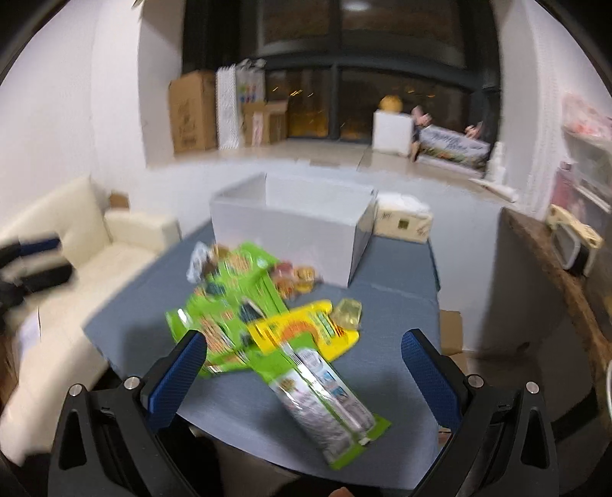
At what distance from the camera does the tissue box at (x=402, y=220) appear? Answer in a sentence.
The tissue box at (x=402, y=220) is at a depth of 49.6 centimetres.
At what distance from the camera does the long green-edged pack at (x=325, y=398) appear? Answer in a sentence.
The long green-edged pack at (x=325, y=398) is at a depth of 21.1 centimetres.
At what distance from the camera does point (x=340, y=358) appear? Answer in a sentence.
Point (x=340, y=358) is at a depth of 28.3 centimetres.
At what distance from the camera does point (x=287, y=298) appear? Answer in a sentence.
Point (x=287, y=298) is at a depth of 36.5 centimetres.
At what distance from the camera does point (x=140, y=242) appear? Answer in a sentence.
Point (x=140, y=242) is at a depth of 97.5 centimetres.
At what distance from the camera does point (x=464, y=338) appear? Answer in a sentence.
Point (x=464, y=338) is at a depth of 81.1 centimetres.
